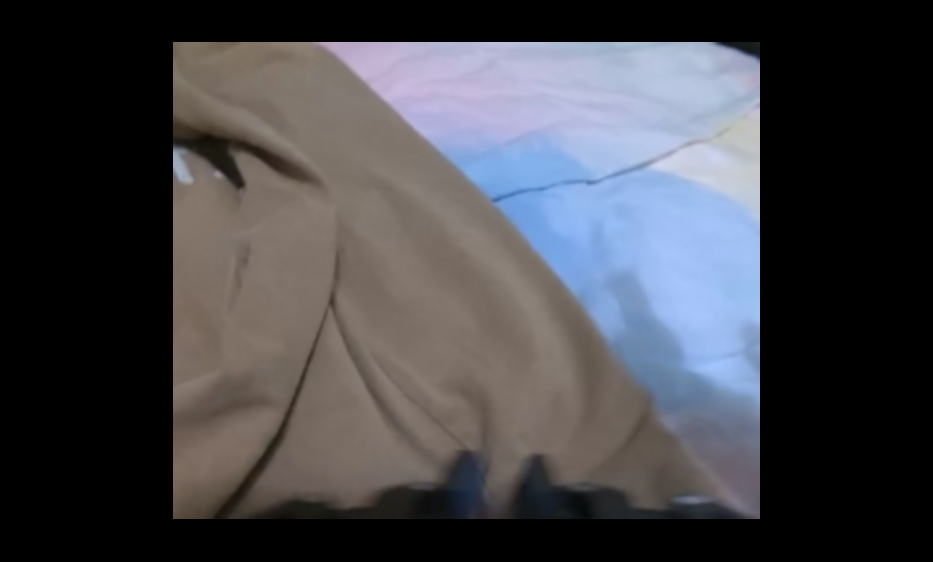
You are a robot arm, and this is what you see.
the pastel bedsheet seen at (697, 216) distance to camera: 0.26m.
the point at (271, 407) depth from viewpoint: 0.15m.
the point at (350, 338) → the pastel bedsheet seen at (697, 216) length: 0.20m.
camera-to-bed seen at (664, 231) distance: 0.24m.
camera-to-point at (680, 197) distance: 0.27m.
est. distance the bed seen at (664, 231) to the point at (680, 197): 0.05m.
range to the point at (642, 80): 0.42m.
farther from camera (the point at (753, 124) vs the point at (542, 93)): The point at (753, 124).
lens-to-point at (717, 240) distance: 0.25m.
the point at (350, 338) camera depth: 0.17m.
